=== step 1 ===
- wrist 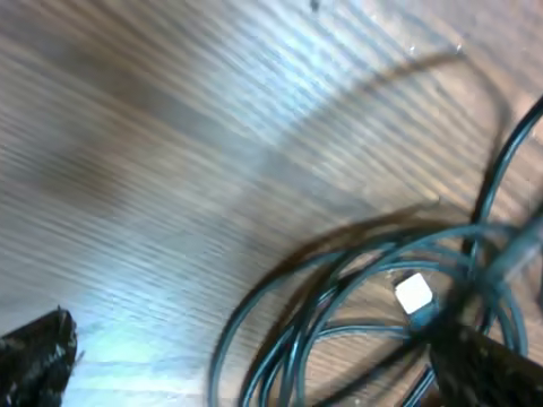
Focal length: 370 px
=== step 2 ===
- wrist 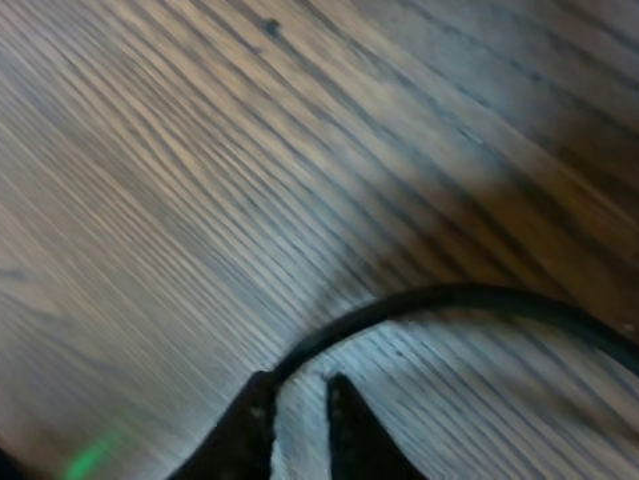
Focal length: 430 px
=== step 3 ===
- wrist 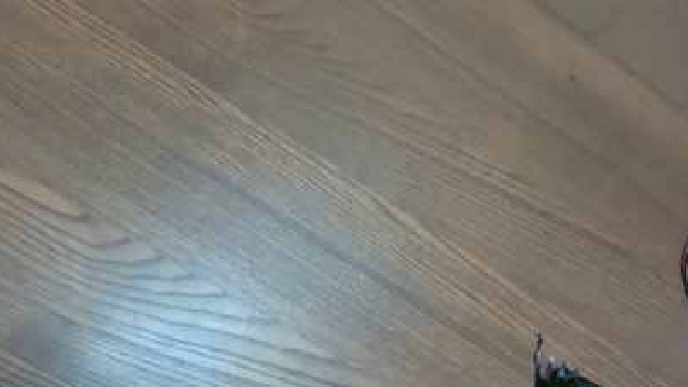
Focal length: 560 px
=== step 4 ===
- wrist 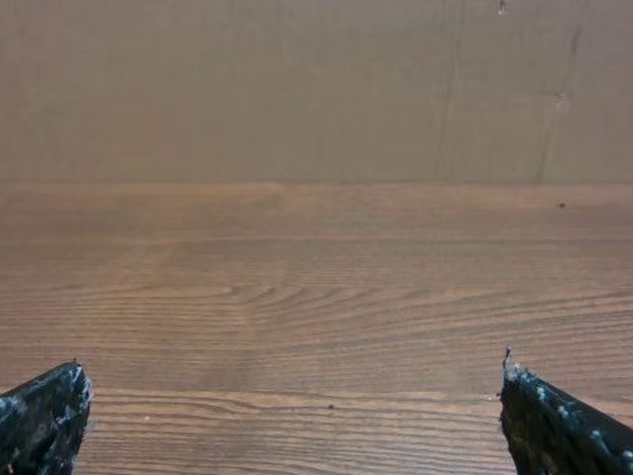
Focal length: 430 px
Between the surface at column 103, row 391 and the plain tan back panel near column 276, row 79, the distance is 419 mm.
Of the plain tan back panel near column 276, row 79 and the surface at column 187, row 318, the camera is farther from the plain tan back panel near column 276, row 79.
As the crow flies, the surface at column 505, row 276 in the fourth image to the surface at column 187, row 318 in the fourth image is 300 mm.
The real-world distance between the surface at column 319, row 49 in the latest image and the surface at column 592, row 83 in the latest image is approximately 354 mm.
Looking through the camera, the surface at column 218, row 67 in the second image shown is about 102 mm away.
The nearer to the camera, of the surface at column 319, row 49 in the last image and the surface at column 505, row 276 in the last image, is the surface at column 505, row 276 in the last image.
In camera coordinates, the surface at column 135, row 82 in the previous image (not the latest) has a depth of 481 mm.
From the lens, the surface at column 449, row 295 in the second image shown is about 97 mm away.
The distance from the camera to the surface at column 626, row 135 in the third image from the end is 72 mm.
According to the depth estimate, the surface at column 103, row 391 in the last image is 296 mm from the camera.
